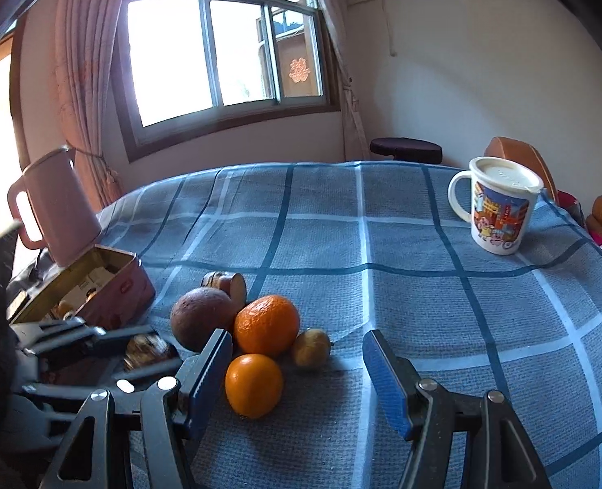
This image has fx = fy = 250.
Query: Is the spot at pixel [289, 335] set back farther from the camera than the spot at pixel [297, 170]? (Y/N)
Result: N
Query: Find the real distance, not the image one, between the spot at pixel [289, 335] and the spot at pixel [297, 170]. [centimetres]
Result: around 28.0 centimeters
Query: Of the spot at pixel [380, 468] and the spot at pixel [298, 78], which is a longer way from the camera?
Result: the spot at pixel [298, 78]
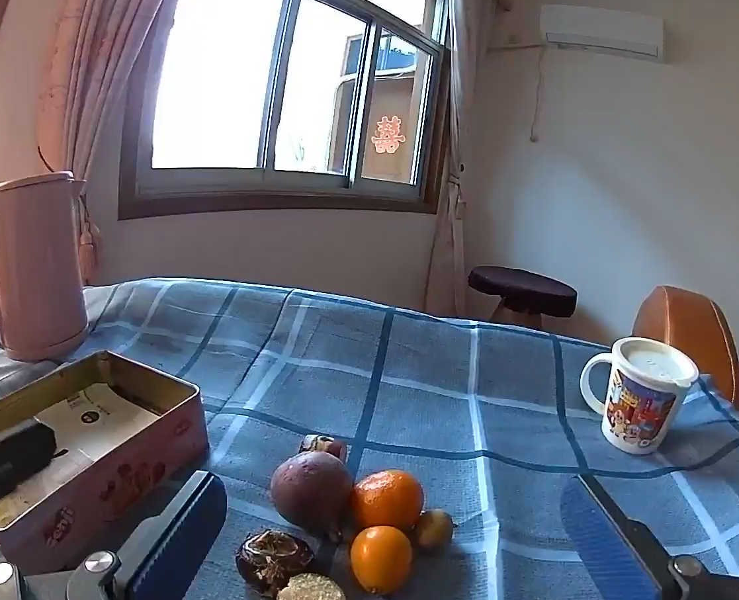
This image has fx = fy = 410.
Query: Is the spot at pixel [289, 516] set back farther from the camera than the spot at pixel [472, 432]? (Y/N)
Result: N
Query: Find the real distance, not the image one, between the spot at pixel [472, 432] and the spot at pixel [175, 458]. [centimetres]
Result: around 25.3 centimeters
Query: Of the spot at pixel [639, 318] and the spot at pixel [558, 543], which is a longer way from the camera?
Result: the spot at pixel [639, 318]
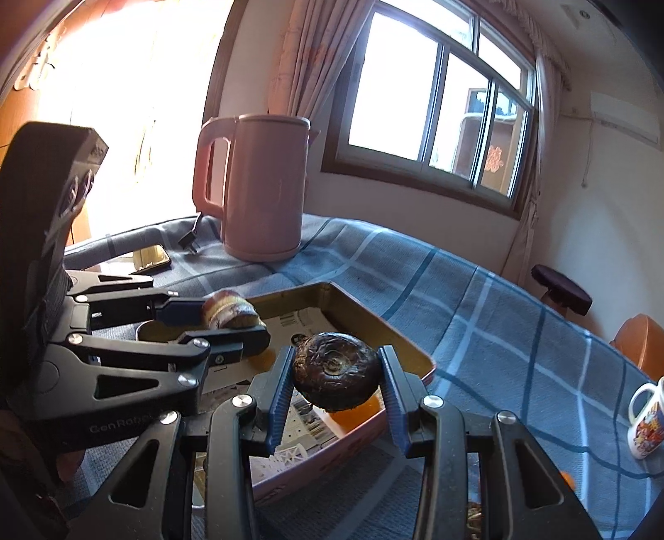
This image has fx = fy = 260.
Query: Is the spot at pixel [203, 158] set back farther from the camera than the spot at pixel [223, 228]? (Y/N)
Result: N
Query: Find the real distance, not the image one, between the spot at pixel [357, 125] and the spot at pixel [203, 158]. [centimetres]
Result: around 101.9 centimeters
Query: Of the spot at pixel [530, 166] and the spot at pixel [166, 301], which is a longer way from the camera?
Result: the spot at pixel [530, 166]
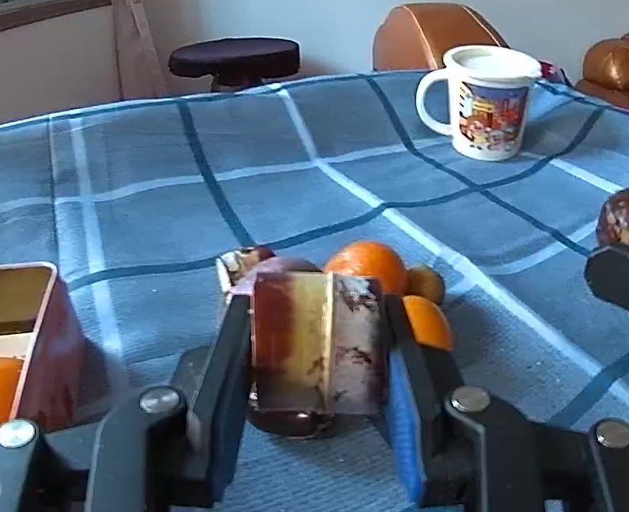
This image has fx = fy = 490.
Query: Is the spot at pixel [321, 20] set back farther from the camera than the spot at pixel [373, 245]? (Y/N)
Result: Y
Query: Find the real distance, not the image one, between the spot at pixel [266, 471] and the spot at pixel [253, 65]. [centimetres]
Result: around 196.5 centimeters
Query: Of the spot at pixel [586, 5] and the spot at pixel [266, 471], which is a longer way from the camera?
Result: the spot at pixel [586, 5]
